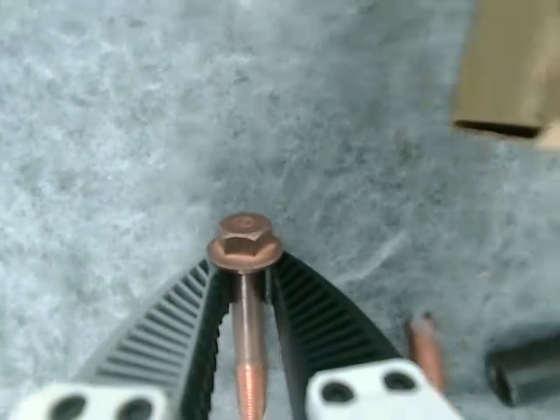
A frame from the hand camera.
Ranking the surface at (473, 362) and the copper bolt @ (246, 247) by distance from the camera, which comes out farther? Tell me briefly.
The surface at (473, 362) is the farther one.
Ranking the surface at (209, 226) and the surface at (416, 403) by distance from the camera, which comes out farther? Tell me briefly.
The surface at (209, 226) is the farther one.
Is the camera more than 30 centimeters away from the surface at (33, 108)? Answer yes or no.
No
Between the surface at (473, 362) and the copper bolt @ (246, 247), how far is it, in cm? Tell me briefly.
My estimate is 9.8 centimeters.
